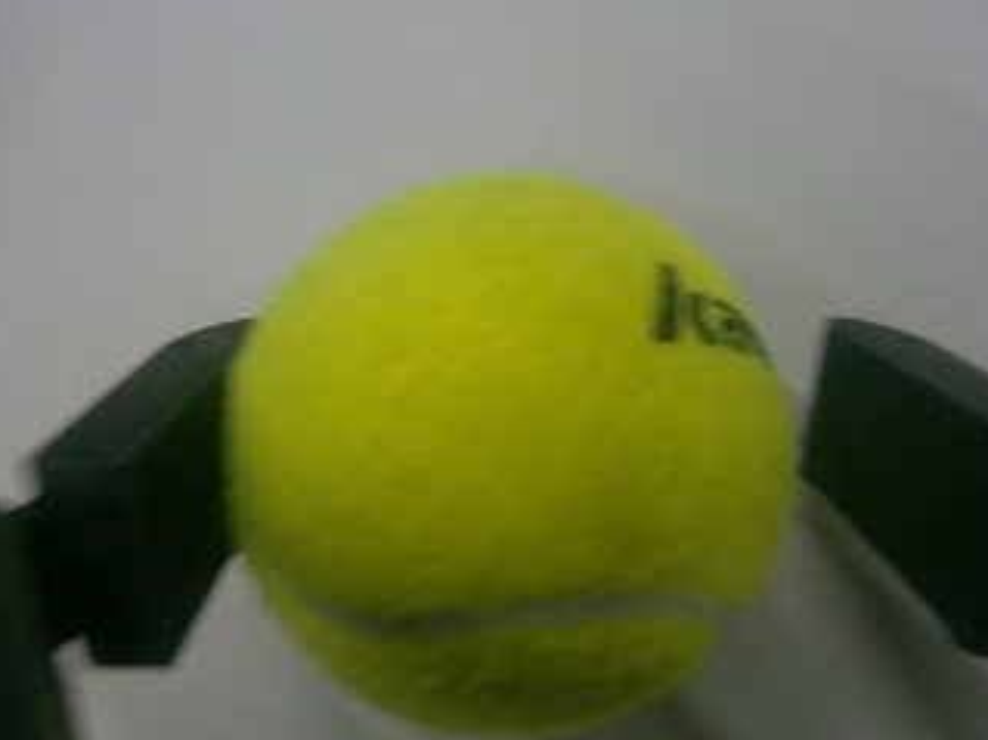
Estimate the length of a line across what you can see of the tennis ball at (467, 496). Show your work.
True size: about 5.0 cm
Edge pixels: (314, 650), (704, 260)
Size in the image = sqrt((704 - 314)^2 + (650 - 260)^2) = 552 px
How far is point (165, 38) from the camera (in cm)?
18.5
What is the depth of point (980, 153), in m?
0.119
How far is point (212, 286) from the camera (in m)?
0.149
